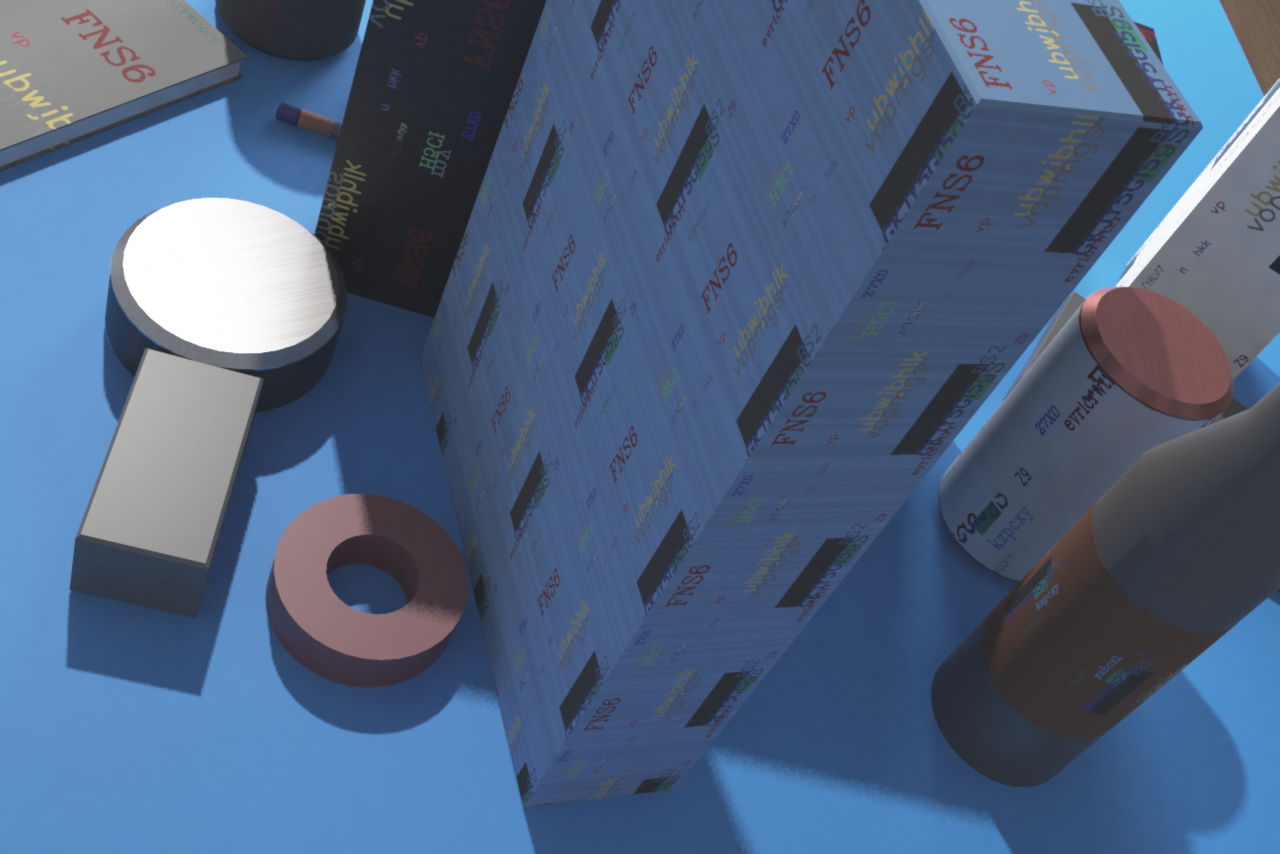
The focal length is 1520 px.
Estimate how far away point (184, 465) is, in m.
0.50
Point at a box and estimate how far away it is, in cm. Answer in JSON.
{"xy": [750, 326], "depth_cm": 36.0}
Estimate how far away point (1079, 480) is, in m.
0.59
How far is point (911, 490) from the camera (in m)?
0.40
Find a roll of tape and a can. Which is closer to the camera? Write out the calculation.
Roll of tape: at (345, 629), depth: about 50.0 cm
Can: at (228, 294), depth: about 55.0 cm
Compare the depths: 50.0 < 55.0
Closer to the camera: roll of tape
